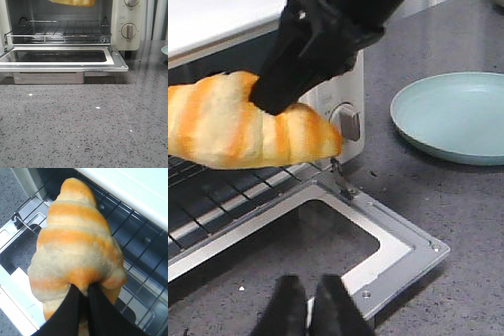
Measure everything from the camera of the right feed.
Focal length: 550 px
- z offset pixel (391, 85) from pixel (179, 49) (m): 0.381
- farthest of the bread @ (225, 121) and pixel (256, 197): pixel (256, 197)
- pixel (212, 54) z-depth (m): 0.426
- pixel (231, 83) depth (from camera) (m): 0.376
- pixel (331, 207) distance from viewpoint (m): 0.495
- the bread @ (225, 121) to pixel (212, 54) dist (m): 0.089
